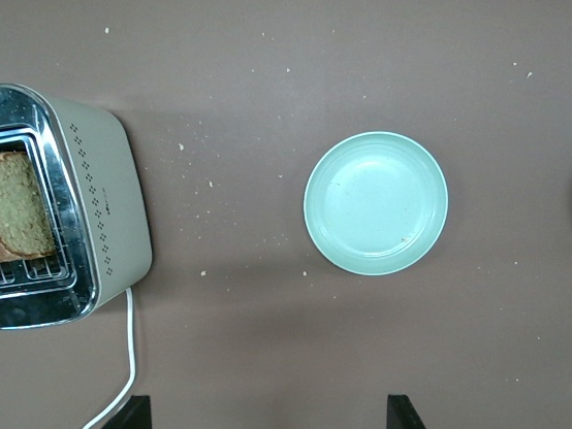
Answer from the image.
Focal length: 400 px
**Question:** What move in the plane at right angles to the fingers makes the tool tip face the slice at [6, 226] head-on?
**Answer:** 264 mm left / 68 mm up.

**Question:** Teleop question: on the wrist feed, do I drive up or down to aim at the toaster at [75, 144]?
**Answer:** Up.

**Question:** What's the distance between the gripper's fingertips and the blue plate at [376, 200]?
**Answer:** 443 mm.

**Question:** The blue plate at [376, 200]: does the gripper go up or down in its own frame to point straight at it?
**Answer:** Up.

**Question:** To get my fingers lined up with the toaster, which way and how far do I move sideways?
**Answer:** 220 mm left.

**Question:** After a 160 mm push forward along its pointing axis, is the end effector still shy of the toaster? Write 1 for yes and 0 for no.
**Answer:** 1

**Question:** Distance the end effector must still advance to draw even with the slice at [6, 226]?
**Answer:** 217 mm.

